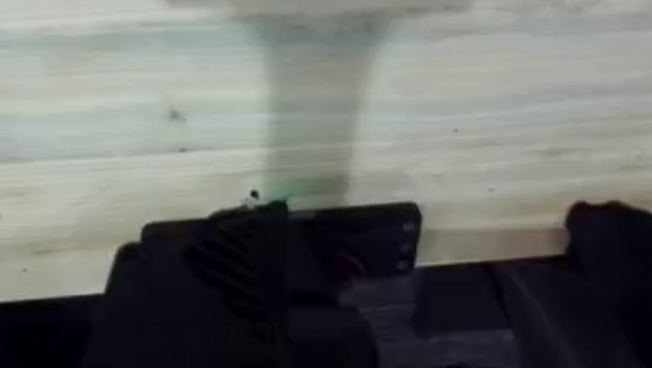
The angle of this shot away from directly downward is 42 deg.
